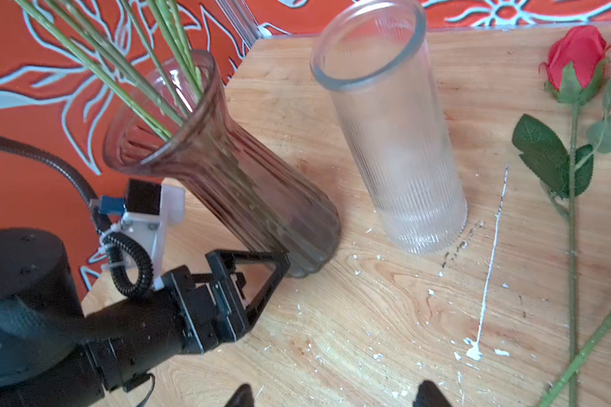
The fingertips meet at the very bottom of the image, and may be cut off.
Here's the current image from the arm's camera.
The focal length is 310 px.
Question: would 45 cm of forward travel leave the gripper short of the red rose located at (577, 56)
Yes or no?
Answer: No.

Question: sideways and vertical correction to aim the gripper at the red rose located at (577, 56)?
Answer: 22.7 cm to the right and 8.4 cm up.

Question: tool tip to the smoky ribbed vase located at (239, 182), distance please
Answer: 20.2 cm.

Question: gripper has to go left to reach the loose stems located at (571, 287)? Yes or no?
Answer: No.

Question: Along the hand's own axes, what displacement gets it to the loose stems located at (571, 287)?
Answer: 19.2 cm to the right, 7.1 cm down and 13.7 cm forward.

